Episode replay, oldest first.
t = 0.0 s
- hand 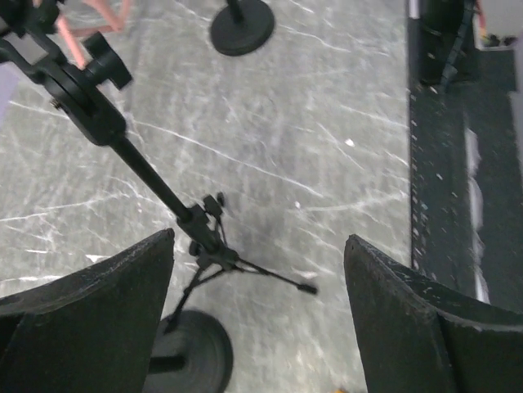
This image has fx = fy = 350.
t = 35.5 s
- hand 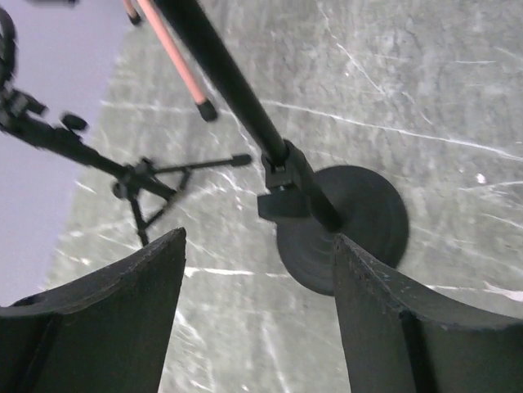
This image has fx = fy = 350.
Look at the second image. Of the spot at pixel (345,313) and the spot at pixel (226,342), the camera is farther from the spot at pixel (226,342).
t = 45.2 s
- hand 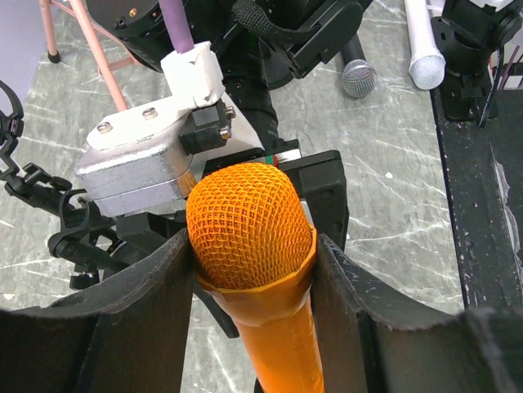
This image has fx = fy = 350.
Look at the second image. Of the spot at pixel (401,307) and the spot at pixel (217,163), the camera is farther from the spot at pixel (217,163).
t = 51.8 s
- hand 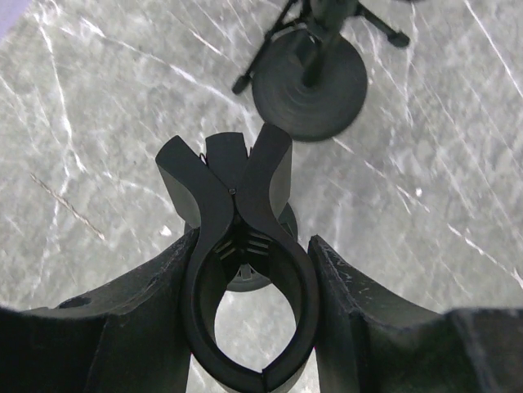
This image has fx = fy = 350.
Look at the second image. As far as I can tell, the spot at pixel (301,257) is 0.314m from the camera.
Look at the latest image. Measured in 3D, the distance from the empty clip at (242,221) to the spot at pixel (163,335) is 0.047m.
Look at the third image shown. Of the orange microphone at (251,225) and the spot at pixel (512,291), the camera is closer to the orange microphone at (251,225).
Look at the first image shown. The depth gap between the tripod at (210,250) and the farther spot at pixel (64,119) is 0.272m.
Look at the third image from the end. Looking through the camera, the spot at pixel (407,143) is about 0.307m away.
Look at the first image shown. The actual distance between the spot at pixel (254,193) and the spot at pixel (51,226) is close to 0.321m.
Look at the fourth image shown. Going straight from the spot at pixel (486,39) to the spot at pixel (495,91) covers 0.053m.
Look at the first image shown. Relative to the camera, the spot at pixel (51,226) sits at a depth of 0.542m.
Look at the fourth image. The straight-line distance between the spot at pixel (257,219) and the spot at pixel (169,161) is 0.045m.
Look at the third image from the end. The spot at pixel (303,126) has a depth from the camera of 0.375m.
